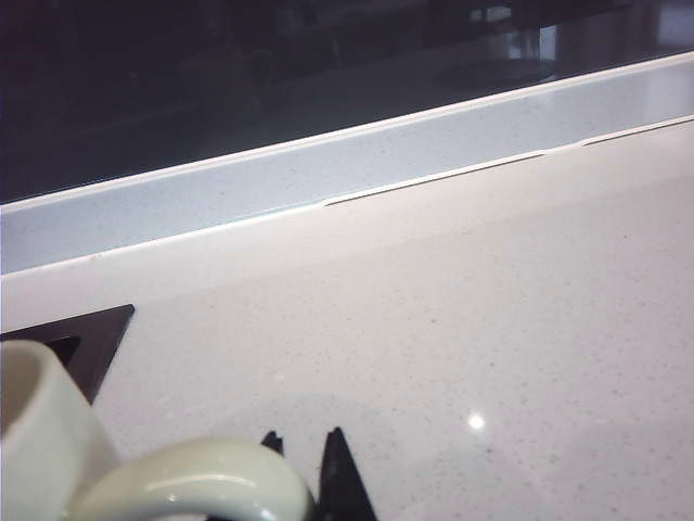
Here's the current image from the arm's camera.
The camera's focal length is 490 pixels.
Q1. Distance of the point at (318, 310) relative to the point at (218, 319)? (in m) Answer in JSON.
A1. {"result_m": 0.059}

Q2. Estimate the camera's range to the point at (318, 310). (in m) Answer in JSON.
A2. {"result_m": 0.273}

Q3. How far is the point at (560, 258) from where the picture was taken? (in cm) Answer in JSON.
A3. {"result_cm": 27.7}

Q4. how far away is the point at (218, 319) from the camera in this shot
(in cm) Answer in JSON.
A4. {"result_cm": 28.3}

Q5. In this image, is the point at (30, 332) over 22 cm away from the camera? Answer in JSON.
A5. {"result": true}

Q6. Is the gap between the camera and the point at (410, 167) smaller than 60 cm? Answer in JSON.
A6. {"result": true}

